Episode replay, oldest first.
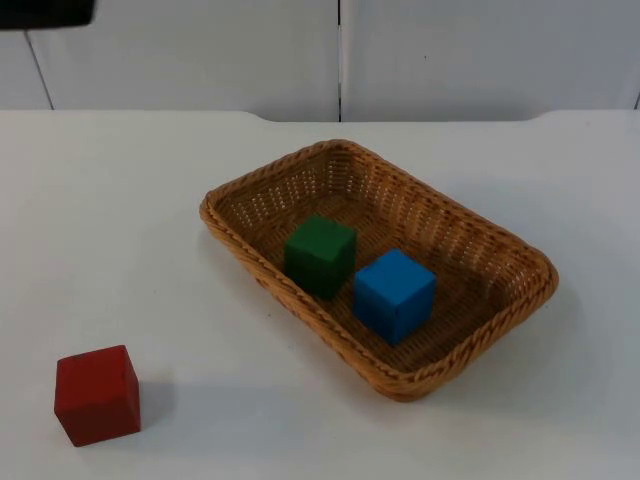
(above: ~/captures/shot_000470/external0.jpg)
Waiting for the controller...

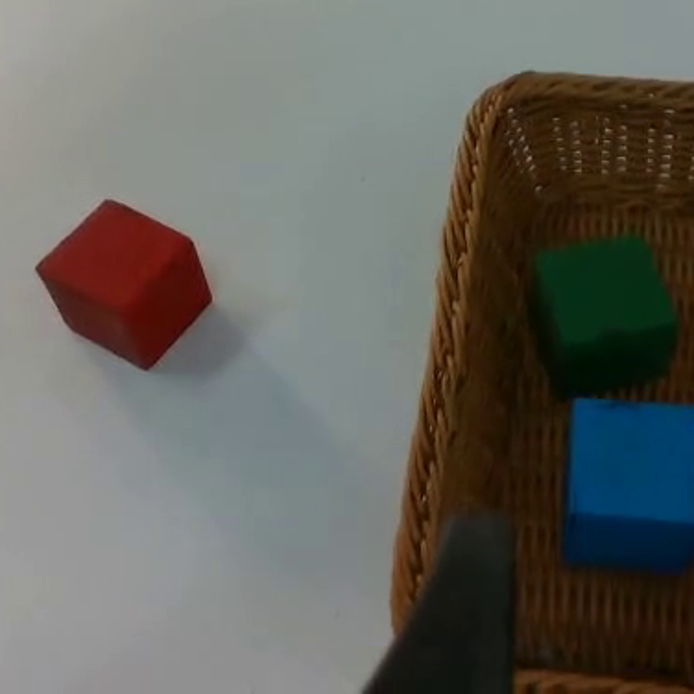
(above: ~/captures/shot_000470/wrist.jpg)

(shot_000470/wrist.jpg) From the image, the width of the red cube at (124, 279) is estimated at 6.8 centimetres.
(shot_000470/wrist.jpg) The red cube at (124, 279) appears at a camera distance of 49.5 centimetres.
